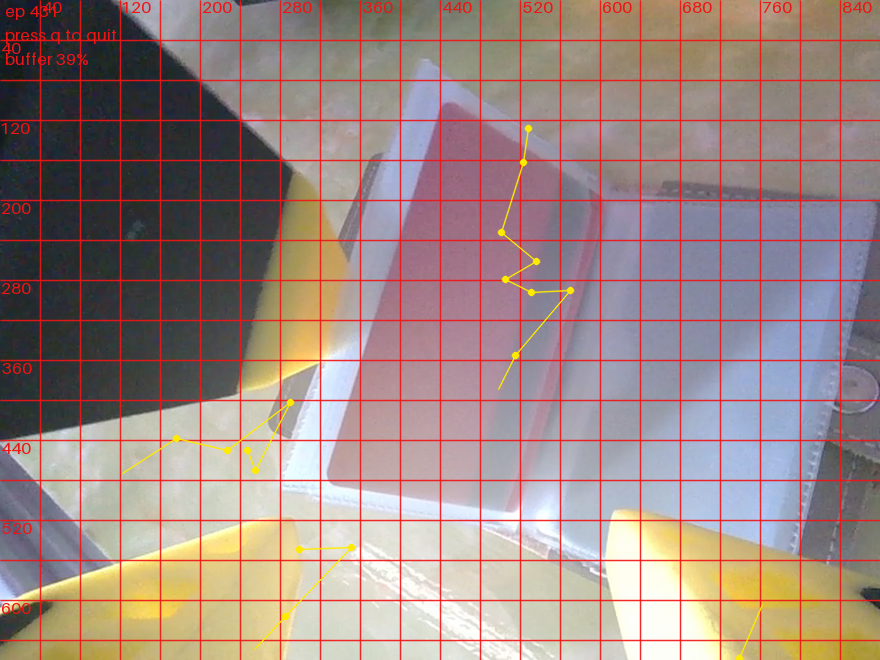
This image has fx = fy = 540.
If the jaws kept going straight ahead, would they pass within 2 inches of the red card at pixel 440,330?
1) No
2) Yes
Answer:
2)
